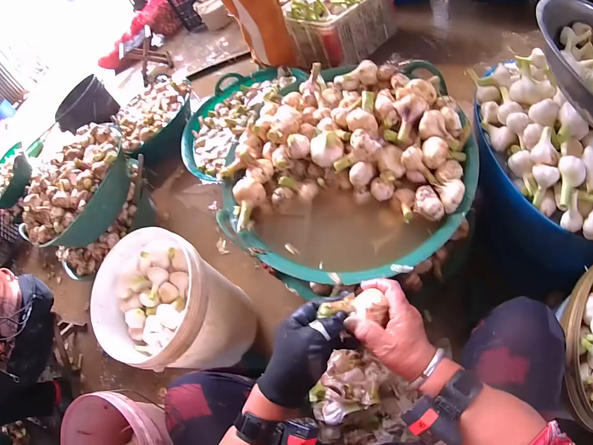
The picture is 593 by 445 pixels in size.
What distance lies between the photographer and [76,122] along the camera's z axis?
1.305m

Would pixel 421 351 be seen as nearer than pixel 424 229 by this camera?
Yes

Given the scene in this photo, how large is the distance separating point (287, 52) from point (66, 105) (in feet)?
4.108

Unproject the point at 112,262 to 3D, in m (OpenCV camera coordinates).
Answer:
(-0.455, 0.104, 0.678)

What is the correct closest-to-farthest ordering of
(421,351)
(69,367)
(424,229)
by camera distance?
1. (421,351)
2. (424,229)
3. (69,367)

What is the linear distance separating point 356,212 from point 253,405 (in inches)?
14.88

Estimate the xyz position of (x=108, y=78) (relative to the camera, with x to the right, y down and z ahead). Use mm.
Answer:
(-2053, -1556, 2729)

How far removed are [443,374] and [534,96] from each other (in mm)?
539

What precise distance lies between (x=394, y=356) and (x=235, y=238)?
14.04 inches

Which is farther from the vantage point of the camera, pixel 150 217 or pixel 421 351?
pixel 150 217

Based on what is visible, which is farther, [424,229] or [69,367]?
[69,367]

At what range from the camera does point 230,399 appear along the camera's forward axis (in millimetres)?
409

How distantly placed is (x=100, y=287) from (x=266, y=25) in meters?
0.947

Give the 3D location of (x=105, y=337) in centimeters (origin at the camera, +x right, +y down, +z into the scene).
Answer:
(-42.6, 26.5, 57.8)

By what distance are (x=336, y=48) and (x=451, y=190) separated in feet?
3.145

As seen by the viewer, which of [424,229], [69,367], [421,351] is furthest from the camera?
[69,367]

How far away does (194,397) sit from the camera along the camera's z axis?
0.380 meters

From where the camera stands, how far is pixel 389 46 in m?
1.241

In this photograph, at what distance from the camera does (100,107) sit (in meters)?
1.296

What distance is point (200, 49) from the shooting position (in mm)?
1775

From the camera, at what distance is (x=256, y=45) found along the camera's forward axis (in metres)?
1.028

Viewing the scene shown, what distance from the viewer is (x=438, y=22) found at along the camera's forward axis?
4.209 feet

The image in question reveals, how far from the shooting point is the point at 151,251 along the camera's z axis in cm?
71.6
